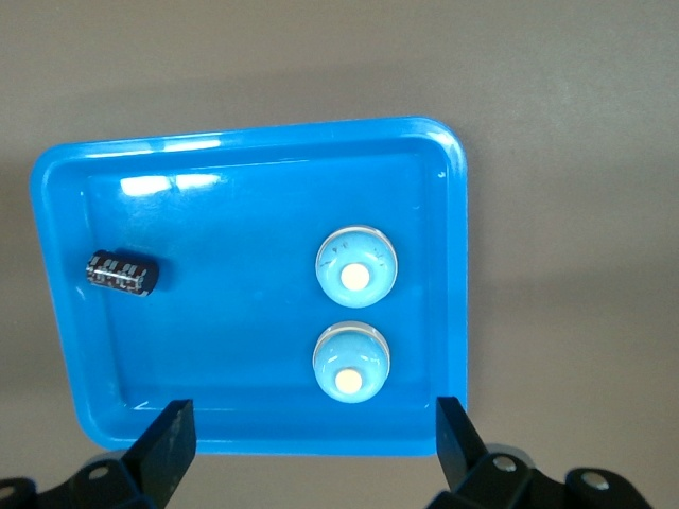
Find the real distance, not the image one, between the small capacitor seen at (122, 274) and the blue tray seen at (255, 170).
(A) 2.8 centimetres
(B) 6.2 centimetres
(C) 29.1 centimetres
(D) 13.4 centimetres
(D) 13.4 centimetres
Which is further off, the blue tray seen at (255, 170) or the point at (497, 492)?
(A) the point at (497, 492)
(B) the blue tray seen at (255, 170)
(B) the blue tray seen at (255, 170)
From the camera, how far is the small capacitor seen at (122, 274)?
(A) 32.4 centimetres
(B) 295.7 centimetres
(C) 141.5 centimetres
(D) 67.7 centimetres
(A) 32.4 centimetres
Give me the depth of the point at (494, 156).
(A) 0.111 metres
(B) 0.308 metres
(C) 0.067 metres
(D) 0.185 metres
(B) 0.308 metres
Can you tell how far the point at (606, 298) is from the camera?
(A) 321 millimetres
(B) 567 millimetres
(A) 321 millimetres
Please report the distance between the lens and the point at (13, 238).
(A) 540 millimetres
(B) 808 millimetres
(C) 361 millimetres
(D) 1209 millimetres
(C) 361 millimetres
